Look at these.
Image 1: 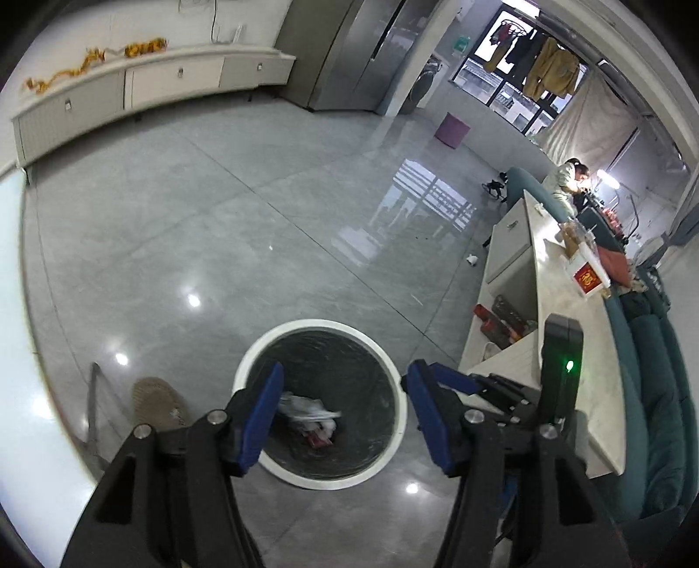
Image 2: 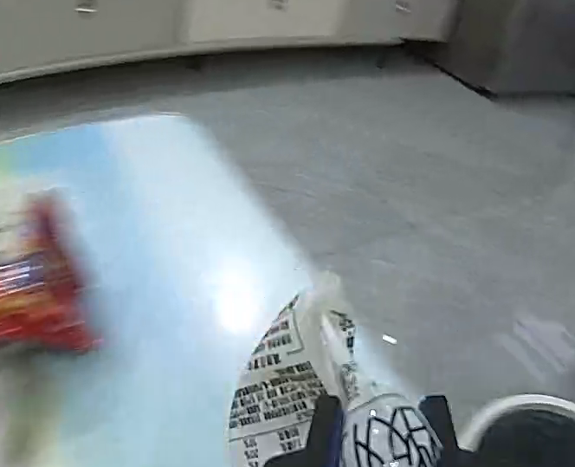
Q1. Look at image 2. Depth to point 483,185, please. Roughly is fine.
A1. 1.50 m

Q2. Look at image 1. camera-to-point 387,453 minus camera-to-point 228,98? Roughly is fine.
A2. -1.03 m

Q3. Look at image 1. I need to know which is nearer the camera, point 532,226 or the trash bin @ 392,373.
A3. the trash bin @ 392,373

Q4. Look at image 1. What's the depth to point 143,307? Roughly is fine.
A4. 0.54 m

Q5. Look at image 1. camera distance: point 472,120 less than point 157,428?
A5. no

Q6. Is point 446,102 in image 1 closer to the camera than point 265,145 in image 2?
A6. no

